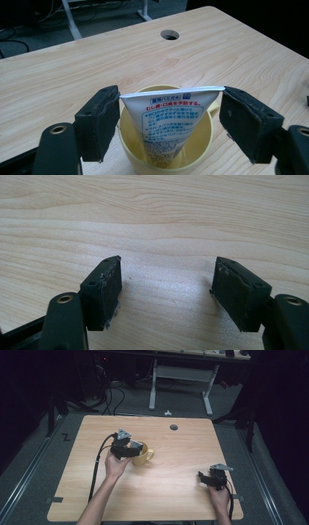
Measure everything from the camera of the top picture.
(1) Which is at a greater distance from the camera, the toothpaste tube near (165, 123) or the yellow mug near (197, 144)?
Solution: The yellow mug, it's more distant.
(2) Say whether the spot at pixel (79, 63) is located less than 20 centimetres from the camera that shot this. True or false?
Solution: false
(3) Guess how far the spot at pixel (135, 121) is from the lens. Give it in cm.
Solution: Maybe 8.8 centimetres.
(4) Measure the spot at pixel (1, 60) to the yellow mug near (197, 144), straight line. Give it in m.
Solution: Somewhere around 0.390 metres.
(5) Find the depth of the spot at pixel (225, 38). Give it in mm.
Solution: The depth is 425 millimetres.
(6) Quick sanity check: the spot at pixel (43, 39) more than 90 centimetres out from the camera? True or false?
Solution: true
